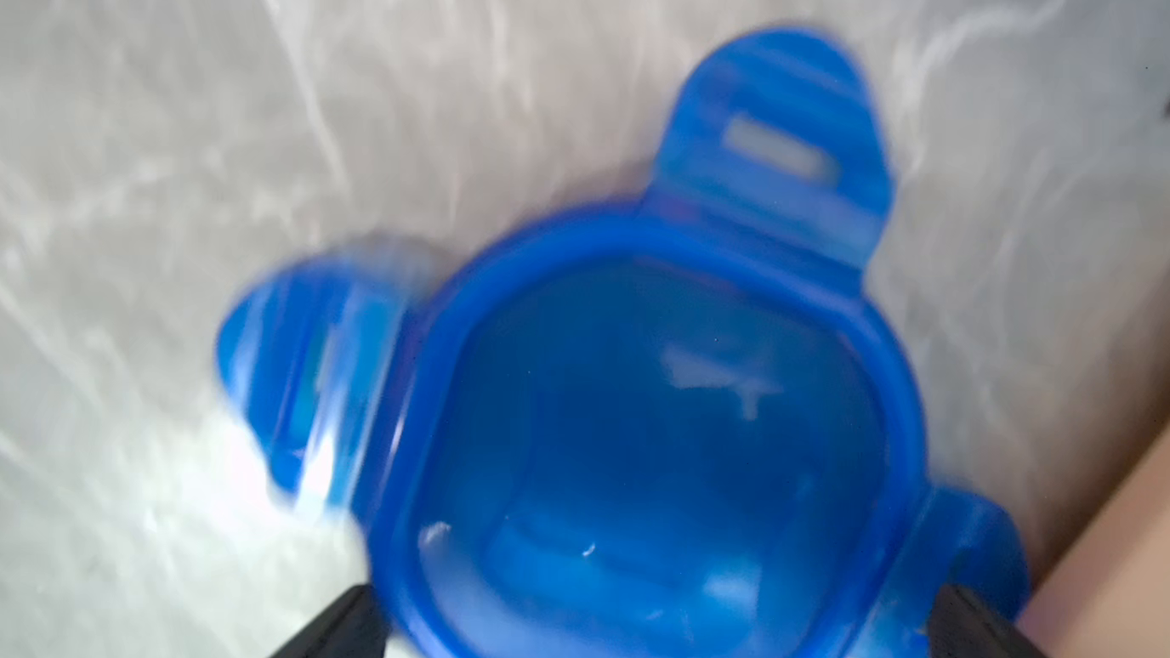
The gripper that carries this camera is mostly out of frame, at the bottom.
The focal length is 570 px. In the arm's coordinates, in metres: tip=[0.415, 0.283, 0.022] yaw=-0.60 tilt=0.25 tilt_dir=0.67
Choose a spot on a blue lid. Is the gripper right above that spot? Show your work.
Blue lid: at (654, 466)
Going straight down, the gripper lands at: (659, 615)
Gap right in the image ≈ 0.000 m
Gap up in the image ≈ 0.025 m
Image right, in the arm's axes = (cos(yaw), sin(yaw)) = (cos(-0.60), sin(-0.60)) = (0.825, -0.565)
Image up, in the arm's axes = (-sin(yaw), cos(yaw)) = (0.565, 0.825)
Move = gap right · image right + gap up · image up = 0.000 · (0.825, -0.565) + 0.025 · (0.565, 0.825) = (0.014, 0.021) m
Goal = tip + move = (0.415, 0.283) + (0.014, 0.021) = (0.429, 0.304) m
Distance to move = √(0.014² + 0.021²) = 0.025 m
Lined up (within 0.02 m)? 0.025 ≥ 0.02, so no
